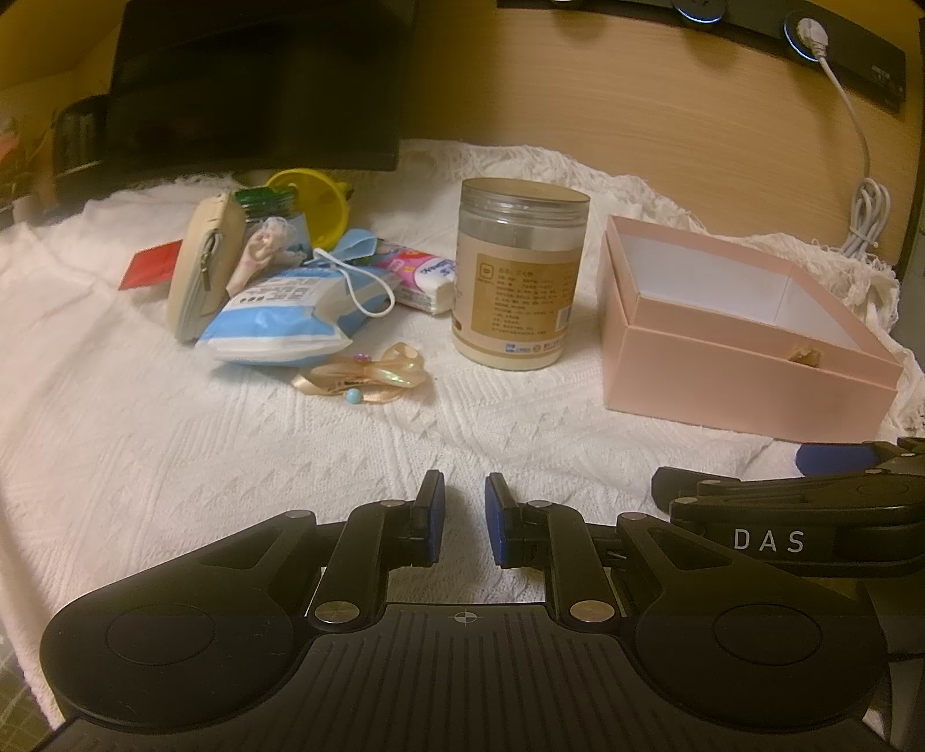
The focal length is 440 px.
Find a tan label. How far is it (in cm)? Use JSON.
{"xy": [518, 272], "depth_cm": 21.9}
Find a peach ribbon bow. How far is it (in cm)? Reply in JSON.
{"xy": [365, 373], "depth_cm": 21.9}
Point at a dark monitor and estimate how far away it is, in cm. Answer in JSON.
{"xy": [261, 81], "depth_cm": 39.1}
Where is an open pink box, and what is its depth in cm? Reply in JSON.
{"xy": [740, 342], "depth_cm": 18.4}
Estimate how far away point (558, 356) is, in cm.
26.0
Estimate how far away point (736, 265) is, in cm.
33.2
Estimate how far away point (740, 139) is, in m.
0.34
